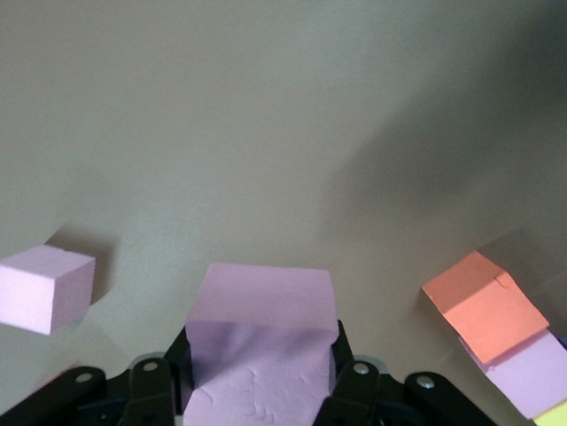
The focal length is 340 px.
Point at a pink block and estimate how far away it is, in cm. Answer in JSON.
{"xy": [46, 280], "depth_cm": 31.5}
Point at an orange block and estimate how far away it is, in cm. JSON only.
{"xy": [477, 296], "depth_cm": 27.8}
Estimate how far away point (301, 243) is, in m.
0.343
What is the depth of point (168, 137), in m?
0.332
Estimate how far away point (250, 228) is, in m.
0.344
